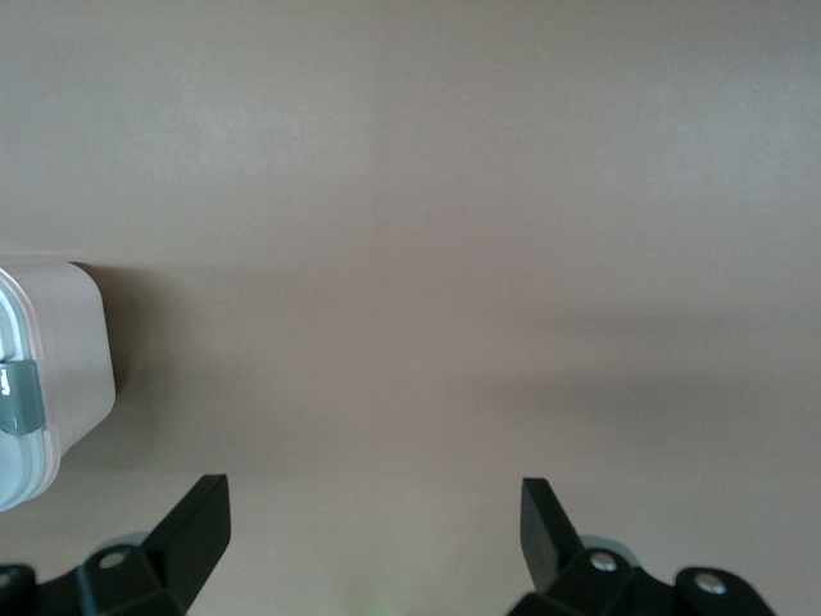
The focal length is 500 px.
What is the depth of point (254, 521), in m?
0.62
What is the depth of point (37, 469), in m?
0.44
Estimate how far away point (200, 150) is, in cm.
52.2
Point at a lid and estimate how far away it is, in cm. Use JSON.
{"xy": [21, 397], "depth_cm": 41.8}
